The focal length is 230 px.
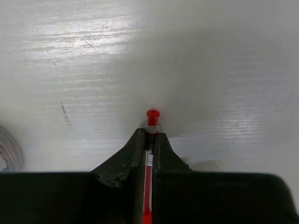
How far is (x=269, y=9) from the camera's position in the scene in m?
0.12

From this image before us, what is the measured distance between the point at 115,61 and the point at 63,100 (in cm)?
4.2

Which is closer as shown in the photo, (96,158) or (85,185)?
(85,185)

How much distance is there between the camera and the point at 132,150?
107mm

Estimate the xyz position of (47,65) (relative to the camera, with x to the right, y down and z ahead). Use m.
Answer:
(-0.060, -0.027, 0.135)

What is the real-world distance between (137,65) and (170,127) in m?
0.05

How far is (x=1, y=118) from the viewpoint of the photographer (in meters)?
0.15

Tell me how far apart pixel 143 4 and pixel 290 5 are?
8.0cm

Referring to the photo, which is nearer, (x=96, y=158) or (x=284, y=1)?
(x=284, y=1)

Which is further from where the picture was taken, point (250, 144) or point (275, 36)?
point (250, 144)

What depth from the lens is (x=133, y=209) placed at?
8.1 cm

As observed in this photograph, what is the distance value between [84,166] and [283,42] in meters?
0.15

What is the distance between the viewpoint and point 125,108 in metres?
0.14

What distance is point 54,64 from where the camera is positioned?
13.5 centimetres

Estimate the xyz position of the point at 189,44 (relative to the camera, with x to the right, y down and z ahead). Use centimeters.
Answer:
(2.3, -3.9, 12.7)

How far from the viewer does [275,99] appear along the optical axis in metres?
0.14

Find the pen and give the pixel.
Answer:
[148, 194]

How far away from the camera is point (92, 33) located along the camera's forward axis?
127mm
